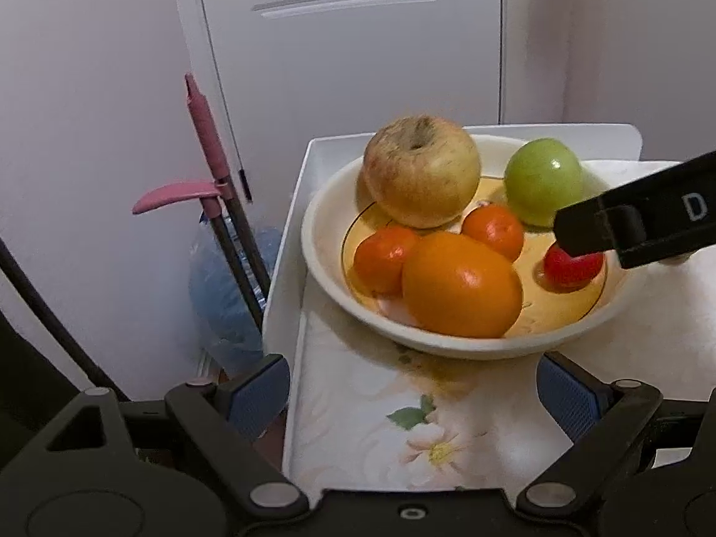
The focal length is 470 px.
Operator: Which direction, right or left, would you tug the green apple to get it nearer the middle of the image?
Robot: left
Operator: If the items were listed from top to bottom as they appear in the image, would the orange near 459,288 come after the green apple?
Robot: yes
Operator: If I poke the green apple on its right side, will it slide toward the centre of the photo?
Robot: yes
